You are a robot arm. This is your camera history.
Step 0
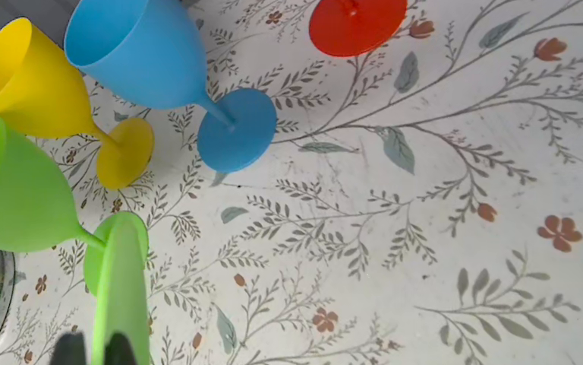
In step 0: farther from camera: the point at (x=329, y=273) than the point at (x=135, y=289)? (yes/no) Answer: Yes
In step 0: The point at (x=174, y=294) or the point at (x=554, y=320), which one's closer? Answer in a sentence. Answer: Depth-wise, of the point at (x=554, y=320) and the point at (x=174, y=294), the nearer is the point at (x=554, y=320).
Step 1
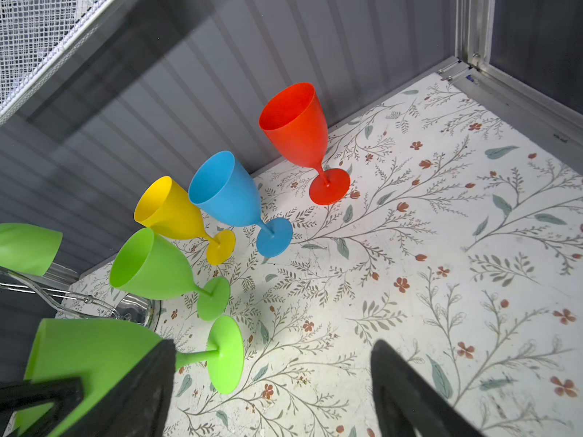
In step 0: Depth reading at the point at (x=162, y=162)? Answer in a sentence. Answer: Seen from the camera, the point at (x=162, y=162) lies at a depth of 47.5 centimetres.
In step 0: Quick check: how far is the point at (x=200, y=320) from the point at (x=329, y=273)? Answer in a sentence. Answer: The 3D distance between the point at (x=200, y=320) and the point at (x=329, y=273) comes to 9.9 centimetres.
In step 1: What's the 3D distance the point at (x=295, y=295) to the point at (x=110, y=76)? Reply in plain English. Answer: Straight-line distance, the point at (x=295, y=295) to the point at (x=110, y=76): 47.2 centimetres.
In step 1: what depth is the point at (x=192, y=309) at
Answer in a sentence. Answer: From the look of it, the point at (x=192, y=309) is 44.6 centimetres from the camera.
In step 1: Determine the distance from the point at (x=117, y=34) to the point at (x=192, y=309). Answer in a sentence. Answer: distance from the point at (x=117, y=34) to the point at (x=192, y=309) is roughly 45.1 centimetres
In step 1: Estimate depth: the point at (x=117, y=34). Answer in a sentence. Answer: The range from the camera to the point at (x=117, y=34) is 36.4 centimetres.
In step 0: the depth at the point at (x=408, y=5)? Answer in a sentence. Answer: The photo places the point at (x=408, y=5) at a depth of 42.8 centimetres.
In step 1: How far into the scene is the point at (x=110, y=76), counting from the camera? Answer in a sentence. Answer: The distance from the camera to the point at (x=110, y=76) is 40.3 centimetres.
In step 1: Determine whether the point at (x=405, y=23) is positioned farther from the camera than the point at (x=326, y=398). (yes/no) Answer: Yes
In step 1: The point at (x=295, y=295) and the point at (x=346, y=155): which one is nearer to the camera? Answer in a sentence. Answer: From the camera's viewpoint, the closer of the point at (x=295, y=295) and the point at (x=346, y=155) is the point at (x=295, y=295).
